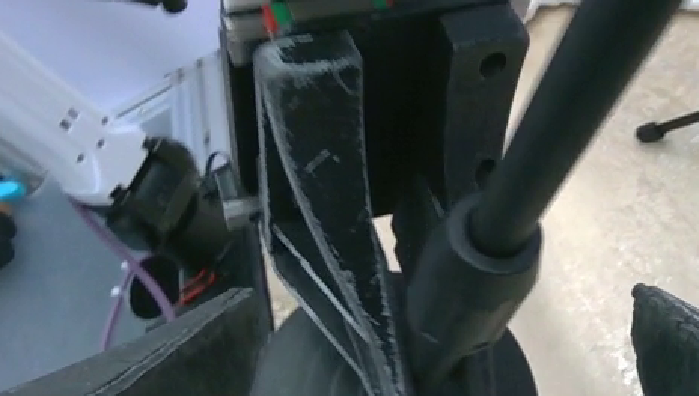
### The spot at pixel (496, 304) further away than the spot at pixel (142, 124)?
No

### Guess how far the spot at pixel (134, 390) is from the lens. Measure in millimeters.
From the lens, the spot at pixel (134, 390) is about 95 millimetres away.

### What is the distance between the camera and the spot at pixel (199, 357)? Measure in millimeters.
Measured from the camera, the spot at pixel (199, 357) is 117 millimetres away.

### Please verify whether the lens is less than 140 millimetres from the spot at pixel (413, 190).
No

### How far is the spot at pixel (413, 190) away from the spot at pixel (142, 124)? Measure in millimeters.
The real-world distance between the spot at pixel (413, 190) and the spot at pixel (142, 124) is approximately 737 millimetres.

